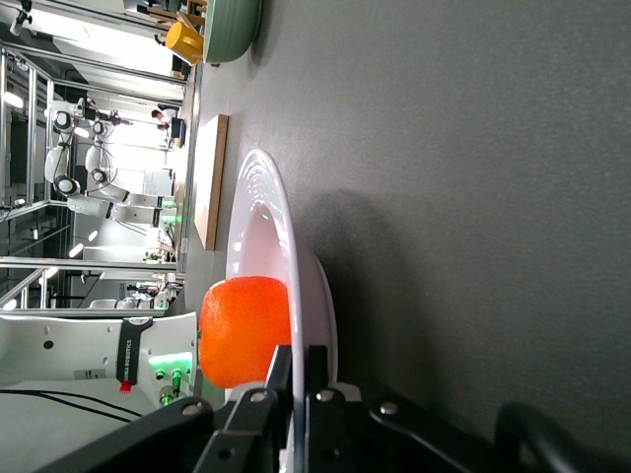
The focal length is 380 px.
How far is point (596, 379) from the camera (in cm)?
8.4
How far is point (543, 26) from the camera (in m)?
0.10
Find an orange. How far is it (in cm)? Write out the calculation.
Location: (244, 320)
Edges: (240, 277), (247, 382)
Size in the image = sqrt((247 - 240)^2 + (382 - 277)^2) = 105 px
Physical size ≈ 5.4 cm
Depth = focal length * physical size / size in the image = 380 * 5.4 / 105 = 19.5 cm
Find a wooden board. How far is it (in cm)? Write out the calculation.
Location: (211, 135)
Edges: (200, 239), (213, 118)
Size in the image = sqrt((213 - 200)^2 + (239 - 118)^2) = 122 px
Physical size ≈ 23.4 cm
Depth = focal length * physical size / size in the image = 380 * 23.4 / 122 = 72.9 cm
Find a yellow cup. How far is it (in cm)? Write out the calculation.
Location: (184, 41)
Edges: (177, 55), (194, 30)
Size in the image = sqrt((194 - 177)^2 + (55 - 30)^2) = 30 px
Physical size ≈ 6.7 cm
Depth = focal length * physical size / size in the image = 380 * 6.7 / 30 = 84.9 cm
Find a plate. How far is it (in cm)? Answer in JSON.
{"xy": [263, 243], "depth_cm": 26.3}
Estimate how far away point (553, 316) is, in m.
0.09
